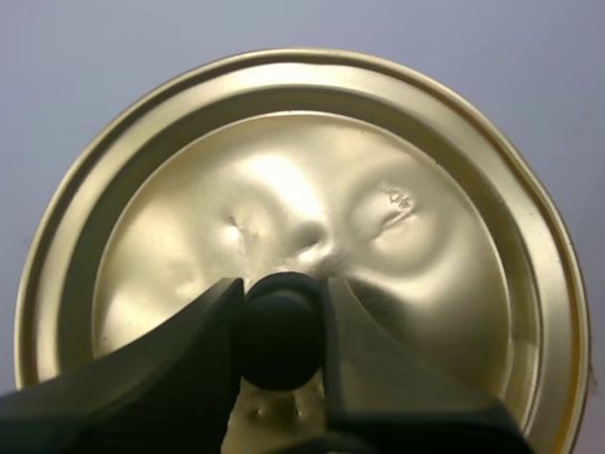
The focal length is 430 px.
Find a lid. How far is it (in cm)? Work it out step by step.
Pixel: (319, 163)
Opposite edges: (52, 201), (578, 269)
Span in pixels = √((578 − 52)² + (269 − 201)²) = 530 px
Real span ≈ 17.9 cm
Depth = focal length × real span ÷ span in pixels = 430 × 17.9 ÷ 530 = 14.5 cm
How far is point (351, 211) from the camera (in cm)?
15.3
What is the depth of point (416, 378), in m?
0.065
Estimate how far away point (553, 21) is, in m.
0.345
